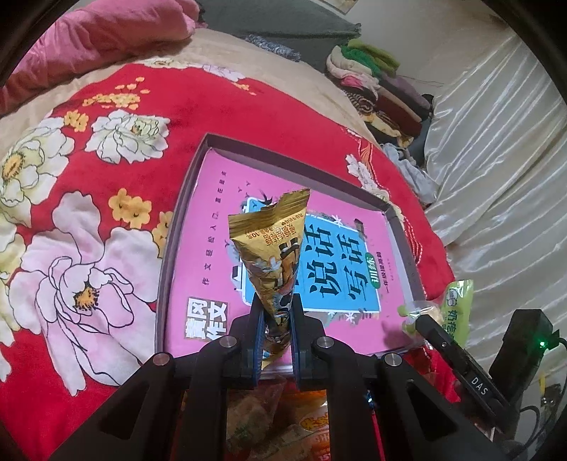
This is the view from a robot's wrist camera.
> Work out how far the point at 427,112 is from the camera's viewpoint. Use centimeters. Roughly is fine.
about 129 centimeters
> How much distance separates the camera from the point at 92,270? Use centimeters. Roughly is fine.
about 12 centimeters
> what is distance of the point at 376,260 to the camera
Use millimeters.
about 276 millimeters
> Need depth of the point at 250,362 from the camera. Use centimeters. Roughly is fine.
about 7 centimeters
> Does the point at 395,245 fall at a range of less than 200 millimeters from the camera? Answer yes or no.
no
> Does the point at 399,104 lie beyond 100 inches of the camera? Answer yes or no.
no
